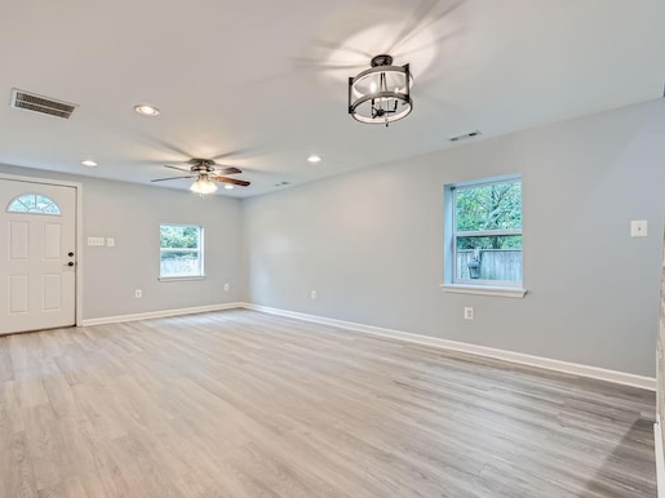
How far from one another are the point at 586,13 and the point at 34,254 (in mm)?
6209

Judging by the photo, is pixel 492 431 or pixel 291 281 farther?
pixel 291 281

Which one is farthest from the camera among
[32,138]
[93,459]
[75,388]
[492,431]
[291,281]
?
[291,281]

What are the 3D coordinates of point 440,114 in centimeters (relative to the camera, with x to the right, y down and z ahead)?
(92, -116, 311)

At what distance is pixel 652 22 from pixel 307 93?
6.46 ft

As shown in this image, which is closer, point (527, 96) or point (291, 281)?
point (527, 96)

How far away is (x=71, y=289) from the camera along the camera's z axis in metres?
4.89

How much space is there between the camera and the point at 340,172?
516 cm

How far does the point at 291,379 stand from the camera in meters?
3.03

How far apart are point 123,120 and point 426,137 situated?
2.93 meters

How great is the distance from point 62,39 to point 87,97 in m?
0.77

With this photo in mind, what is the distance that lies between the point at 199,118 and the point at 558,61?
2684 mm

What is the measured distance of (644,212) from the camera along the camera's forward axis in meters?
3.03

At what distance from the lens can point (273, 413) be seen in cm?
238

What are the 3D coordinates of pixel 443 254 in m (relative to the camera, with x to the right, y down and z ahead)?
(1.26, 0.07, 4.15)

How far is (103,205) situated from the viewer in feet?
17.1

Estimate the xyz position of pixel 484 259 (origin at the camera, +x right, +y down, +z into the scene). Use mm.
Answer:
(1674, 126, 4047)

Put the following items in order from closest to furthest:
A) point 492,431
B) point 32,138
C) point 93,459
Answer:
point 93,459 → point 492,431 → point 32,138

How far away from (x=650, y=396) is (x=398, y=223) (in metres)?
2.74

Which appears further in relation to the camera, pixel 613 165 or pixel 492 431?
pixel 613 165

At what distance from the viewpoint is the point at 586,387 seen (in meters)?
2.97

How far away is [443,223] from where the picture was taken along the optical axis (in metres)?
4.16

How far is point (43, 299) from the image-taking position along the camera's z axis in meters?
4.64
